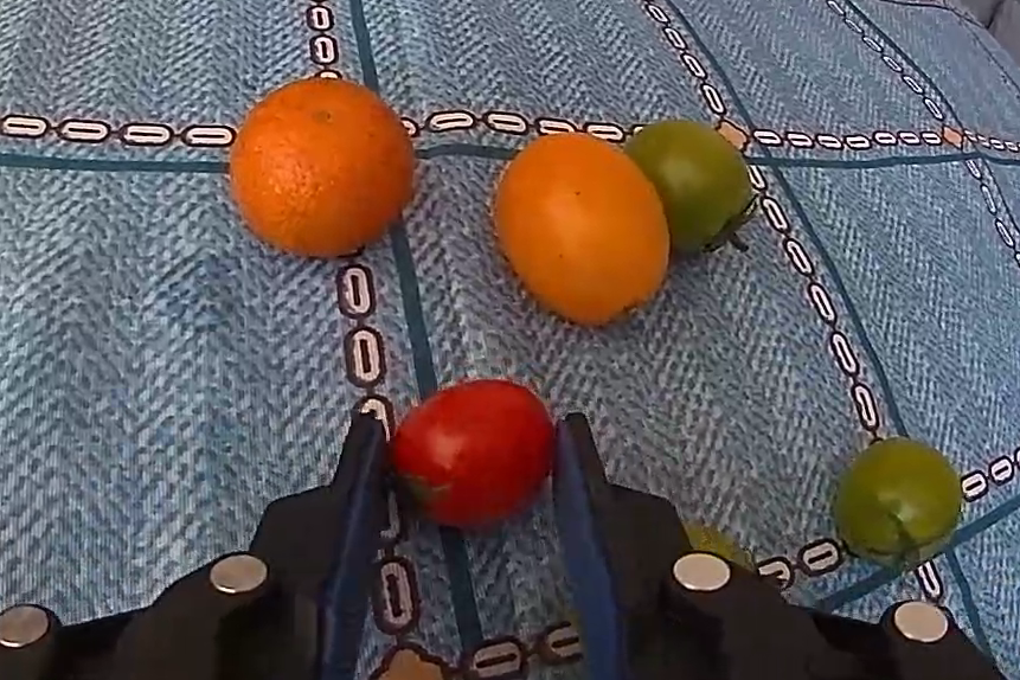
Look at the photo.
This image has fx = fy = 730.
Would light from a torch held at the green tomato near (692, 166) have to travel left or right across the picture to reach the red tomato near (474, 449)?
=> left
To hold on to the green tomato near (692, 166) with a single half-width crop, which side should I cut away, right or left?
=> left
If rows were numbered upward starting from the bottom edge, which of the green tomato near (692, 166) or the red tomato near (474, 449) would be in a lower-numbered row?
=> the red tomato
